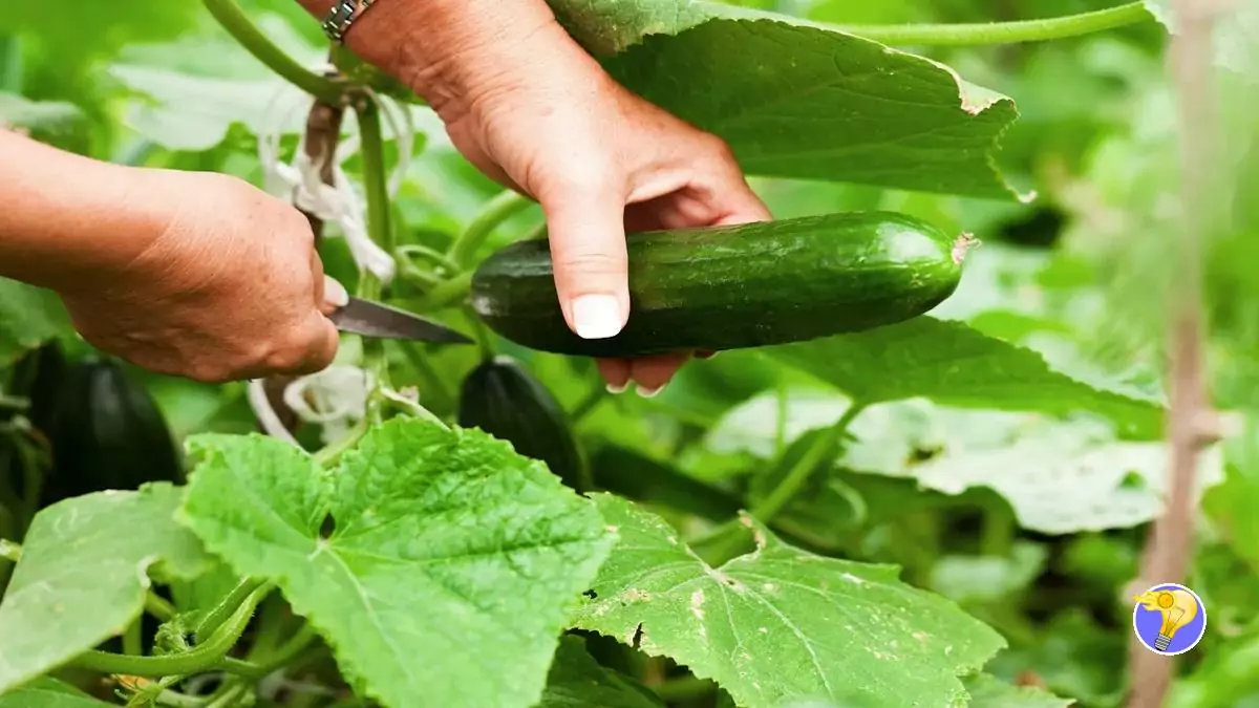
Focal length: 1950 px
nearer to lens (the large green leaf at column 978, row 453 / the cucumber leaf at column 958, row 373): The cucumber leaf.
more distant: point column 878, row 357 or the young cucumber at column 737, row 283: Point column 878, row 357.
the knife distance to camera: 70.6 cm.
point column 684, row 95 distance from viewpoint: 70.9 cm.
true distance point column 834, row 74 to the knife at column 390, row 324: 18.2 cm.
depth of point column 834, row 74: 67.0 cm.
point column 405, row 555 depth: 57.7 cm.
line length point column 684, row 95 to the cucumber leaf at column 958, row 373: 15.8 cm.
